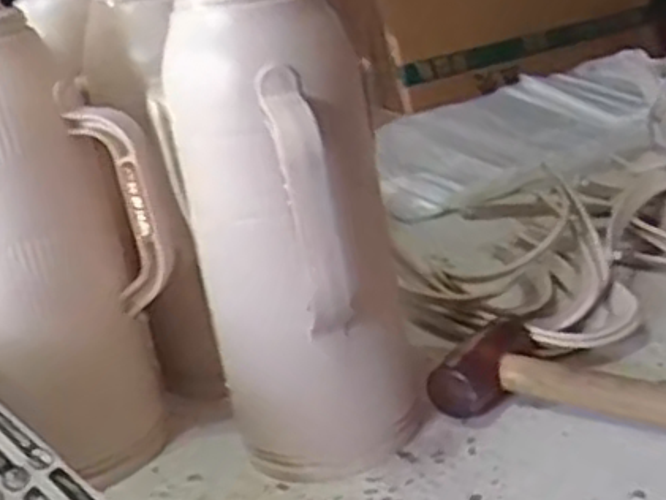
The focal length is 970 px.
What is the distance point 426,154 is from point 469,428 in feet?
2.26

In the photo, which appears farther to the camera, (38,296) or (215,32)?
(38,296)

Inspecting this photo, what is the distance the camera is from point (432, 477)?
66.4 centimetres

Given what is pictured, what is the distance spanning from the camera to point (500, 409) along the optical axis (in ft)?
2.35

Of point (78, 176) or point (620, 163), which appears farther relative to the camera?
point (620, 163)

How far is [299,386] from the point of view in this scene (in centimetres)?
67.6

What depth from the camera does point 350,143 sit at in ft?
2.08

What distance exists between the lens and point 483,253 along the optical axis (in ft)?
3.32

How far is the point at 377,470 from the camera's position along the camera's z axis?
679mm

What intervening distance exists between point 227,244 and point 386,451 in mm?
187

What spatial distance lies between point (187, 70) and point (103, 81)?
17.6cm

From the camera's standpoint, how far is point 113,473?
0.73 m

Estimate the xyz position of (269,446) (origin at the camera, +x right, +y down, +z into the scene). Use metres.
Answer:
(-0.044, 0.140, 0.701)

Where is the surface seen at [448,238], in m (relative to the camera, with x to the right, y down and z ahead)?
(0.143, -0.015, 1.189)

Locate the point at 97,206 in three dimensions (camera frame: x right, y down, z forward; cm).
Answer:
(-16.6, -3.1, 70.5)

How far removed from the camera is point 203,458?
28.69 inches

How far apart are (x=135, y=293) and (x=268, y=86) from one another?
199mm

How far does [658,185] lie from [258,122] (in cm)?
53.9

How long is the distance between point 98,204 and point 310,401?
8.09 inches

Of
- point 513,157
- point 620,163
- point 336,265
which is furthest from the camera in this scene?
point 513,157

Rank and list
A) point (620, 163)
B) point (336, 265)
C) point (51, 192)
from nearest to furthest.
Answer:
point (336, 265) → point (51, 192) → point (620, 163)

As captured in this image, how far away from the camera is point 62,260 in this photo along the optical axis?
0.68 m

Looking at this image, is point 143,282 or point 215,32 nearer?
point 215,32
